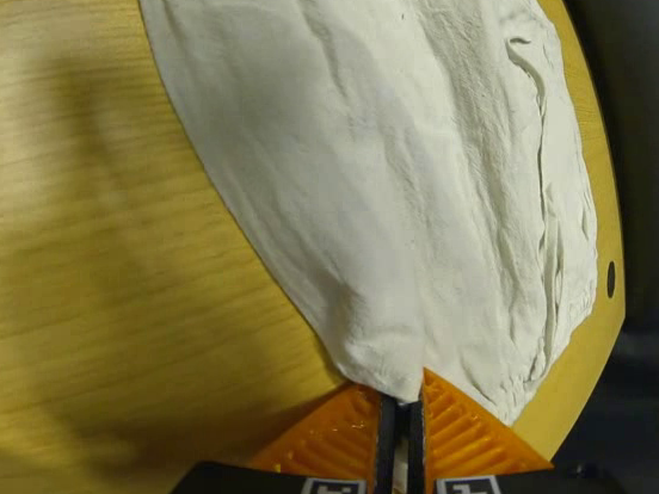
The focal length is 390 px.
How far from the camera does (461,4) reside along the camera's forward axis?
13.8 centimetres

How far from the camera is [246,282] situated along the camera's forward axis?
0.346 feet

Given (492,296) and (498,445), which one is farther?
(492,296)

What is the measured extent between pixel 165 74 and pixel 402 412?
0.445ft

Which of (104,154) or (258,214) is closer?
(104,154)

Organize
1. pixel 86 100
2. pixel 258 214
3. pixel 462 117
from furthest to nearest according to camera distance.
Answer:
pixel 462 117 → pixel 258 214 → pixel 86 100

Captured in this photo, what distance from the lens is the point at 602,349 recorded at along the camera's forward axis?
42.4 cm

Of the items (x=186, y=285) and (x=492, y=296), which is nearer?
(x=186, y=285)

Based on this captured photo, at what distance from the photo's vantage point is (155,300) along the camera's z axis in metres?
0.089

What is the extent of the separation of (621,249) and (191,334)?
66.3cm

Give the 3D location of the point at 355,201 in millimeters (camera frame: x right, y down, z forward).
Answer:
(8, -16, 113)

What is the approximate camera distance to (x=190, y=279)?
3.73 inches

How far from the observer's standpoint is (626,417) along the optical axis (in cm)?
50.7

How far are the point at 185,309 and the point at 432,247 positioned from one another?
88mm

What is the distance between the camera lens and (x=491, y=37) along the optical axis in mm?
143

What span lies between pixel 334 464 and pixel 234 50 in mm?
126

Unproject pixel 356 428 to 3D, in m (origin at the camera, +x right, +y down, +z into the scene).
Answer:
(0.005, 0.061, 0.101)

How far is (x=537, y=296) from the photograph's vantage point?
0.583ft

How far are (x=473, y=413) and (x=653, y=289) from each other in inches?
24.83

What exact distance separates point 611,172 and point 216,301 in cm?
59.9

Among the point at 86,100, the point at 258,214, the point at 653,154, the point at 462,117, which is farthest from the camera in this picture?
the point at 653,154

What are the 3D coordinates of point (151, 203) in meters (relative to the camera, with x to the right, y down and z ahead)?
(-0.045, -0.011, 0.088)

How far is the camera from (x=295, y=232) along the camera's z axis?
109mm
